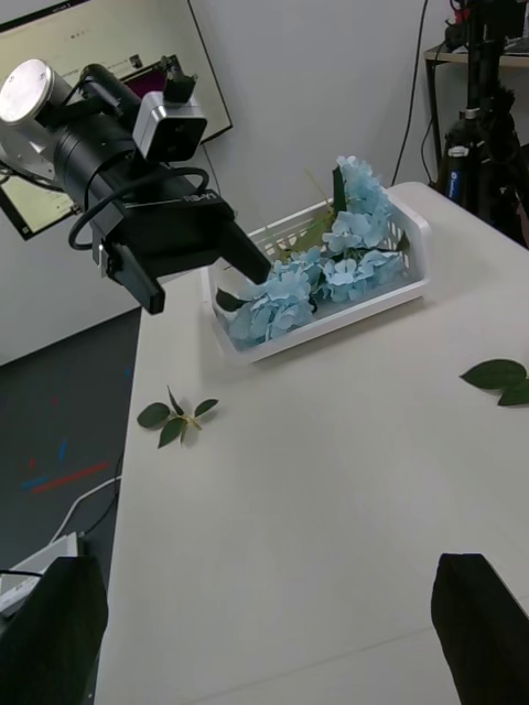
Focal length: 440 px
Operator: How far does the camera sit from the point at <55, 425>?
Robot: Approximately 220.4 centimetres.
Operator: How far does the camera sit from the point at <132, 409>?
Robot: Approximately 77.3 centimetres.
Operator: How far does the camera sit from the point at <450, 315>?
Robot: Approximately 65.6 centimetres.
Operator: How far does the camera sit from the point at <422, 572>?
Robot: Approximately 41.4 centimetres.
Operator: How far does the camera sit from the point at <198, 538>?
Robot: Approximately 53.2 centimetres.
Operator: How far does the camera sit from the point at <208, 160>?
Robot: Approximately 222.2 centimetres.
